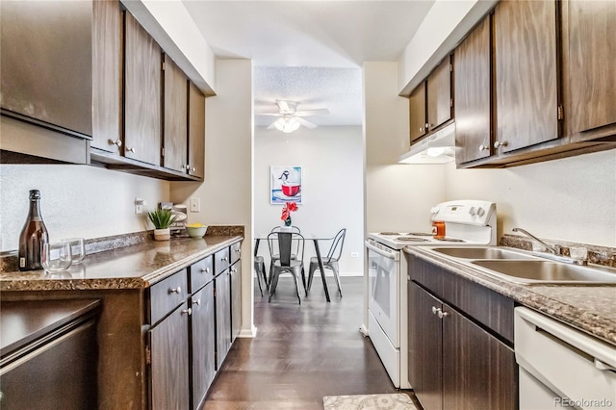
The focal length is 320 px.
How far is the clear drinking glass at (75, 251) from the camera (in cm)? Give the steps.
Opposite edges: (74, 238), (74, 264)
Physical size ≈ 10.3 cm
Size in pixels = 264 - 238 = 26 px
Distance = focal length * physical size / size in pixels = 320 * 10.3 / 26 = 126.8 cm
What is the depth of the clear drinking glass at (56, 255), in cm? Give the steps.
Opposite edges: (41, 259), (72, 259)
Physical size ≈ 11.5 cm
Size in pixels = 72 - 41 = 31 px
Distance = focal length * physical size / size in pixels = 320 * 11.5 / 31 = 118.7 cm
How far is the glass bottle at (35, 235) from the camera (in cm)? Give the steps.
Opposite edges: (39, 190), (21, 271)
Physical size ≈ 31.7 cm
Size in pixels = sqrt((39 - 21)^2 + (271 - 190)^2) = 83 px
Distance = focal length * physical size / size in pixels = 320 * 31.7 / 83 = 122.2 cm
